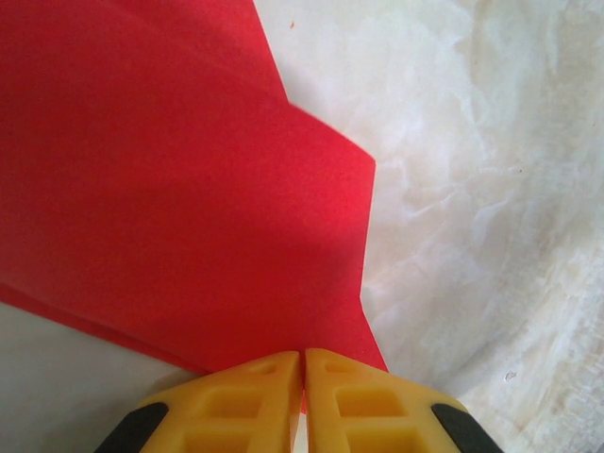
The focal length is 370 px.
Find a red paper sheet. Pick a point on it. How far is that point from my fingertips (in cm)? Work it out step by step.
Where the fingertips would meet: at (299, 365), depth ≈ 9.4 cm
Red paper sheet: at (183, 214), depth ≈ 6.4 cm
Ahead = object depth − fingertip depth = 6.4 − 9.4 = -3.0 cm
Right of the fingertips ≈ -2.0 cm
Down from the fingertips ≈ -3.7 cm
Total distance = √(ahead² + right² + down²) = √((-3.0)² + (-2.0)² + (-3.7)²) = 5.2 cm
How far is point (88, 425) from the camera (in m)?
0.066
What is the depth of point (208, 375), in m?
0.076
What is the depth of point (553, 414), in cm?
26.0
